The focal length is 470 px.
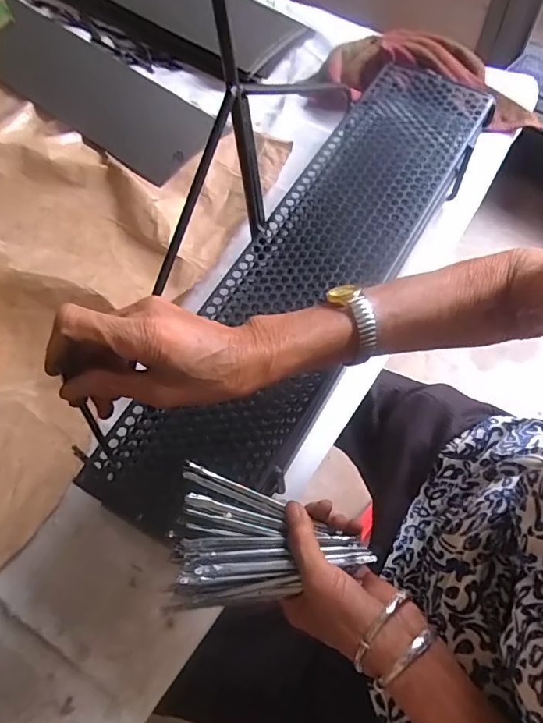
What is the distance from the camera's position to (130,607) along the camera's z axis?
16.96 inches

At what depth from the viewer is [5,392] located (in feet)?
1.787

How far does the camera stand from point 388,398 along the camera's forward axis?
57.5cm

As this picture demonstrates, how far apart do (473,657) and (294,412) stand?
24.4cm

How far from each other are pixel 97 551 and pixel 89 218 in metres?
0.423

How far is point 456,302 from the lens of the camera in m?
0.365

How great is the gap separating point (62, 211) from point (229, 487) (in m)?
0.488

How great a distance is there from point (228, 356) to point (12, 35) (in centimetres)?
81.6

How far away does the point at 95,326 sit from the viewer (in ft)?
0.927

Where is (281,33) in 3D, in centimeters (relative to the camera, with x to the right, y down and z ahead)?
(1.9, -54.4, 84.0)

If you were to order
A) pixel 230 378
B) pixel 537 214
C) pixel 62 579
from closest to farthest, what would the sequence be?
pixel 230 378 → pixel 62 579 → pixel 537 214

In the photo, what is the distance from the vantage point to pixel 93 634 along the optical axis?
0.423m

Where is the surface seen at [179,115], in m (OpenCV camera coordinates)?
(-0.139, -0.376, 0.775)

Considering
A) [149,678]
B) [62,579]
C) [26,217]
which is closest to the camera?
[149,678]

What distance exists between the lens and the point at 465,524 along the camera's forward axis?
409 millimetres

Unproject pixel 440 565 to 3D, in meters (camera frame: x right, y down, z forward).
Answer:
(0.156, 0.188, 0.414)

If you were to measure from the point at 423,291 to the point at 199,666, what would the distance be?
42.6 cm

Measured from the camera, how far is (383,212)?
51.8 centimetres

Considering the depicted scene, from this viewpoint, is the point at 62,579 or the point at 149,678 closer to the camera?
the point at 149,678

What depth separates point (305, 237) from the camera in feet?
1.693

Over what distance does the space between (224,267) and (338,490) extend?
0.658 m

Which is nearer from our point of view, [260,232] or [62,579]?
[62,579]
